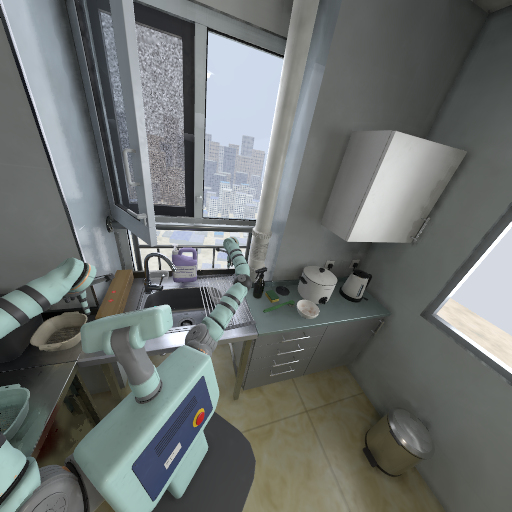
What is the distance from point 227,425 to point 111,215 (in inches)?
51.81

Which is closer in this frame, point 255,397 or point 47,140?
point 47,140

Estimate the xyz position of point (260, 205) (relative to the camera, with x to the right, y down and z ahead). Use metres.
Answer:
(0.029, -0.328, 1.246)

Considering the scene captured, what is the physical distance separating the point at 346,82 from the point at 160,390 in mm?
1483

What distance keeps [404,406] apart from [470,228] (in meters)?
1.29

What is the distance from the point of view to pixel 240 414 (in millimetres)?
1426

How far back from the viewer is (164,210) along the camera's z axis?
4.346 ft

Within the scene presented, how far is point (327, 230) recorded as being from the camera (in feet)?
4.62

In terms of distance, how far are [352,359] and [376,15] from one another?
226.3 centimetres

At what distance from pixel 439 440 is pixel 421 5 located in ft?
7.72

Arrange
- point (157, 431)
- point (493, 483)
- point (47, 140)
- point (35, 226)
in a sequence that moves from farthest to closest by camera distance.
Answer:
point (493, 483)
point (35, 226)
point (47, 140)
point (157, 431)

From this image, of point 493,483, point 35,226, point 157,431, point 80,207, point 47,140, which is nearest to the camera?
point 157,431

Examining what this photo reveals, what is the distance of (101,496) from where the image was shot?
0.41 metres

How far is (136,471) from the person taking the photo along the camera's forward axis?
1.376 ft

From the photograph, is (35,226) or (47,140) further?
(35,226)

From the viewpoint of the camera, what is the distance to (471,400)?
105.8 centimetres

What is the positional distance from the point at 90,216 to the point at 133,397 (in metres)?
0.90

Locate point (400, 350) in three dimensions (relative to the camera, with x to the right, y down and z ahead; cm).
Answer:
(106.3, 69.5, 141.1)

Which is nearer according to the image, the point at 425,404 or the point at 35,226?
the point at 35,226

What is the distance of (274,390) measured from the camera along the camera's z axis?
1.61m

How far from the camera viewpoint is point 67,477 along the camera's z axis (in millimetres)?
384

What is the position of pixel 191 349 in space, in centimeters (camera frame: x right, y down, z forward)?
(-21.8, 31.5, 64.7)

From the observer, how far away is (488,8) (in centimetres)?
95.2
